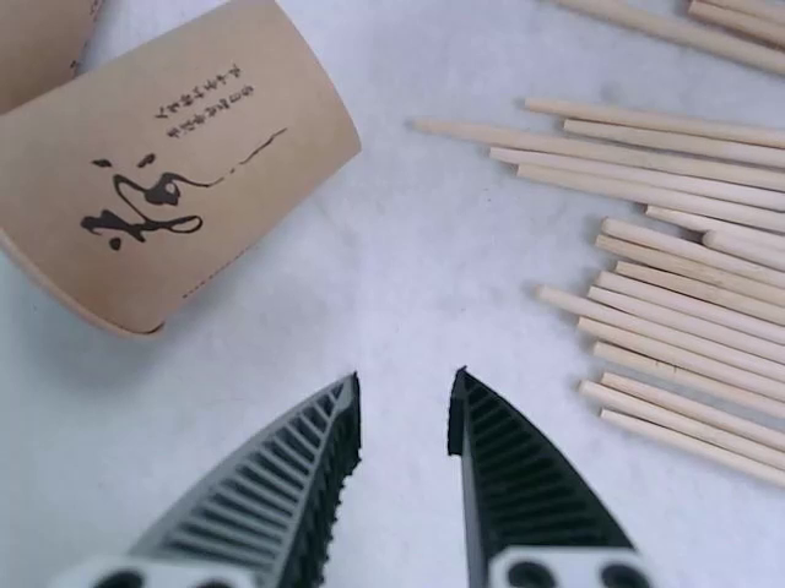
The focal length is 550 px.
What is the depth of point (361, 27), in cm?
18.8
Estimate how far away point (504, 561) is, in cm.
7.3
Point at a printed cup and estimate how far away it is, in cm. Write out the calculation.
Pixel: (173, 208)
Endpoints: (27, 267), (297, 32)
Size in the image = √((297 − 27)² + (267 − 32)²) = 358 px
True size ≈ 8.5 cm
Depth = focal length × true size ÷ size in the image = 550 × 8.5 ÷ 358 = 13.1 cm
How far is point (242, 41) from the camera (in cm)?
13.6
